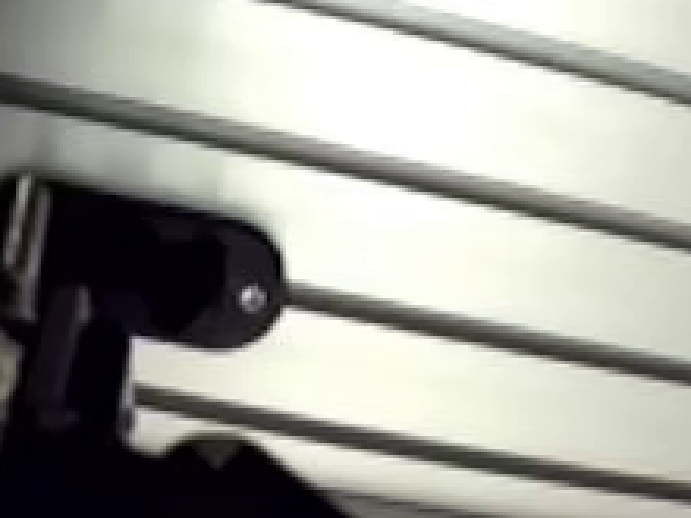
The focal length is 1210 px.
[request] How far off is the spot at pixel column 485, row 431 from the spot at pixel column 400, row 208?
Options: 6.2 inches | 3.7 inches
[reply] 3.7 inches
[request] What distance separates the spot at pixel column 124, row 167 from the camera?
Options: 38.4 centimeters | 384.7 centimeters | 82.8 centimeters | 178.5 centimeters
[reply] 38.4 centimeters
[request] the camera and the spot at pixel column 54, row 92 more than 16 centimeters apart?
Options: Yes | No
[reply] Yes
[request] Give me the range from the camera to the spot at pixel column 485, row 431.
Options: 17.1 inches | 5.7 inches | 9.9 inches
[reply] 17.1 inches
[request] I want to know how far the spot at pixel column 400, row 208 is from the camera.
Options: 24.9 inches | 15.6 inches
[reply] 15.6 inches
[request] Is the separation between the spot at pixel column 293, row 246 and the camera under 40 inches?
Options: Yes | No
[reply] Yes
